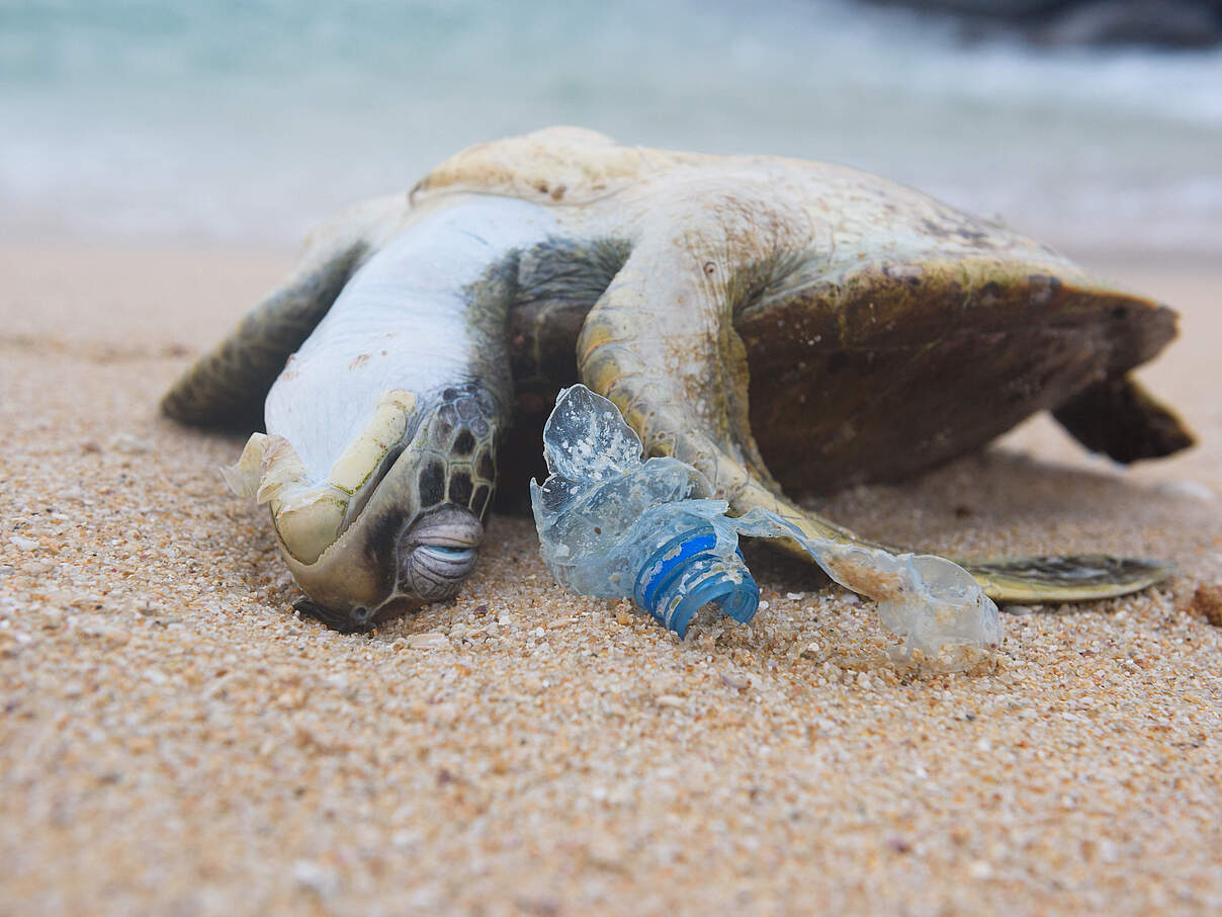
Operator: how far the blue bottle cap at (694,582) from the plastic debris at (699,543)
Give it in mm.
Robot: 10 millimeters
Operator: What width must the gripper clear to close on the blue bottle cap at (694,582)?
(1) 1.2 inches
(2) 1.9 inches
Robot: 1
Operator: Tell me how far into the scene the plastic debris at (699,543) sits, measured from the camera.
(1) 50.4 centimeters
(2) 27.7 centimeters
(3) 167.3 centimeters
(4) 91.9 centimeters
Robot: 2
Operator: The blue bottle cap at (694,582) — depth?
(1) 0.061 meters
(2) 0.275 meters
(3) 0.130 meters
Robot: 2
